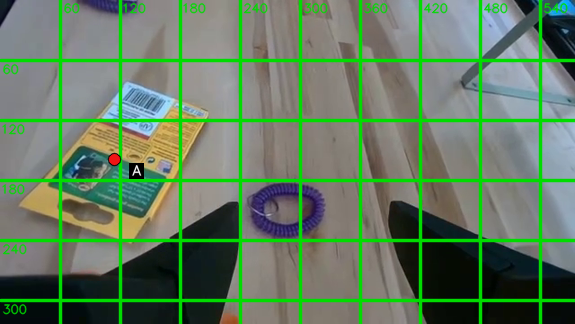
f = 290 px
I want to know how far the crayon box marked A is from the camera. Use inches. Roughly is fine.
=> approximately 8 in
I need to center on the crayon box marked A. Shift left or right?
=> left
